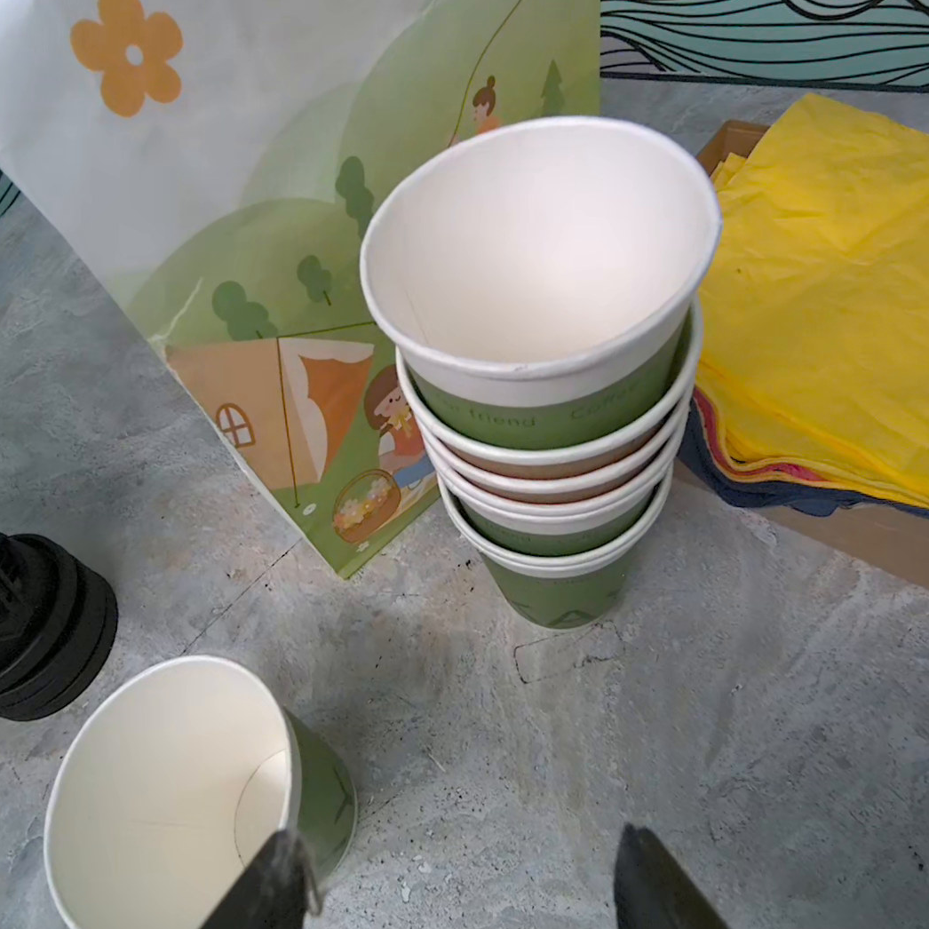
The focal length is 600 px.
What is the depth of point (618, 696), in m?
0.296
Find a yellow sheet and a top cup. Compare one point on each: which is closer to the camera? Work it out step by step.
Yellow sheet: at (926, 274), depth ≈ 31.5 cm
Top cup: at (542, 245), depth ≈ 18.6 cm
Depths: 18.6 < 31.5
Answer: top cup
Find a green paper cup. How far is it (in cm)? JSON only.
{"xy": [193, 766], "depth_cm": 26.7}
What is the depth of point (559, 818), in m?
0.277
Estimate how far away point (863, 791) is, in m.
0.261
